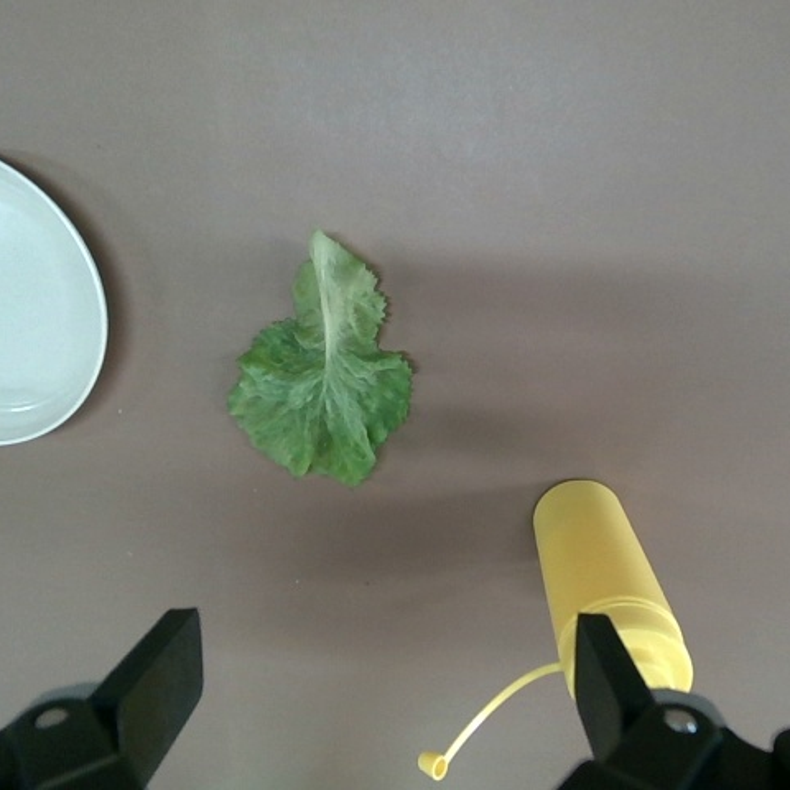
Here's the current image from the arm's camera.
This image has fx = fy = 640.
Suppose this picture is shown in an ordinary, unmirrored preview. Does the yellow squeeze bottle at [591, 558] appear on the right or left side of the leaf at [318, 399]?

Right

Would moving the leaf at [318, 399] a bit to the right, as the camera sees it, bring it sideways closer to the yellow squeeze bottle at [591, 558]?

Yes

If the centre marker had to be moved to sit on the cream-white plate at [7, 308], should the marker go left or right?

Left

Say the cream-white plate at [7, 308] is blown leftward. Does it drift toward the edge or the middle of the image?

The edge

